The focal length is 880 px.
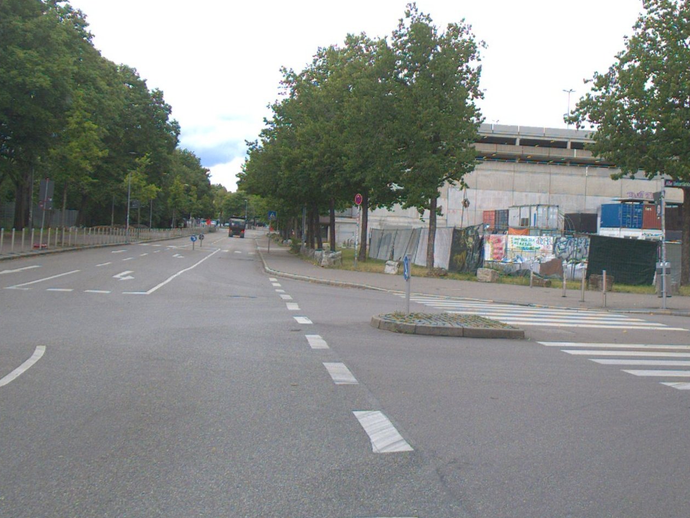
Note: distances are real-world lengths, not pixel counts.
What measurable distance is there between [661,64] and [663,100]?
1.54 m

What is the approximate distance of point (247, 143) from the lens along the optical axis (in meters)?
53.4

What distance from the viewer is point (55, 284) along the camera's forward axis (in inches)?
901

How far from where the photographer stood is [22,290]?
20.3 meters

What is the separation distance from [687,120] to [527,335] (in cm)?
1657

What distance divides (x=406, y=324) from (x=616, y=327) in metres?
5.16

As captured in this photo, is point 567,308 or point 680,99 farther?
point 680,99

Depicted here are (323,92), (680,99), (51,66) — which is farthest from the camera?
(51,66)

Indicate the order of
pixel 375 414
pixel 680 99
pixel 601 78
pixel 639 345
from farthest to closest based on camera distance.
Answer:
1. pixel 601 78
2. pixel 680 99
3. pixel 639 345
4. pixel 375 414

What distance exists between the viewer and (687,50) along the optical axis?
28.4 meters

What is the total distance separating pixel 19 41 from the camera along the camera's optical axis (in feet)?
148

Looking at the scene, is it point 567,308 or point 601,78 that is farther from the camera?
point 601,78

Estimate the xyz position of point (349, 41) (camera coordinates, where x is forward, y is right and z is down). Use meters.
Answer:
(44.31, 0.24, -10.47)

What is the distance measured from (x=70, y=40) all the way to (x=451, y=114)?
81.6ft

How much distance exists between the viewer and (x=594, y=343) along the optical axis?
45.1 feet

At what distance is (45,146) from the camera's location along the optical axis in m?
53.1

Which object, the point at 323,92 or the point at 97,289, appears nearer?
the point at 97,289

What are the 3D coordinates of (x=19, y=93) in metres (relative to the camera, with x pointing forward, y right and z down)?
(45.85, -16.81, -8.17)

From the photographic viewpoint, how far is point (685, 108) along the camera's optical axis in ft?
95.9

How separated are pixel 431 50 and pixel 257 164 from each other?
19.1 meters

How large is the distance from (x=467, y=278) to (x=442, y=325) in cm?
1716

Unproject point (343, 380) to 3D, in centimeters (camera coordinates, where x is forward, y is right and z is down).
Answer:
(930, -1, 122)

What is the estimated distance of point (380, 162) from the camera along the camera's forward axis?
3640cm
